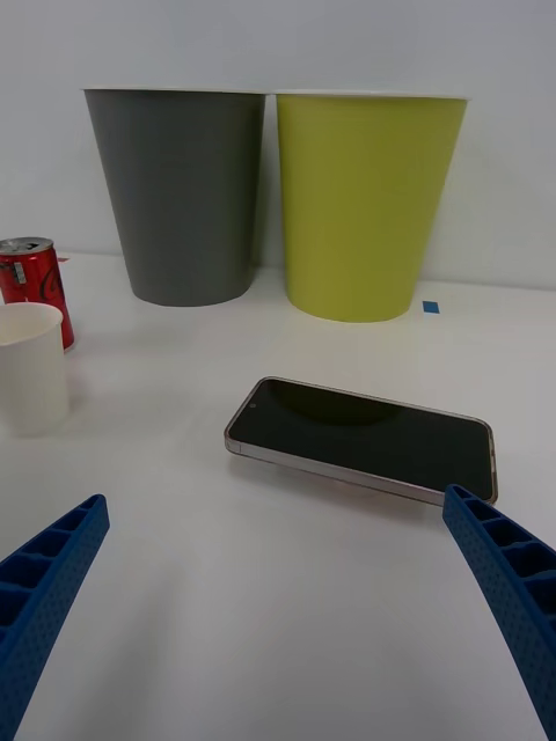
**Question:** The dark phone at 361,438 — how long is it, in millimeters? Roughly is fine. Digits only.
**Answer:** 163

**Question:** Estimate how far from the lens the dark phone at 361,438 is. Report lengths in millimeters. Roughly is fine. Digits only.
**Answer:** 285

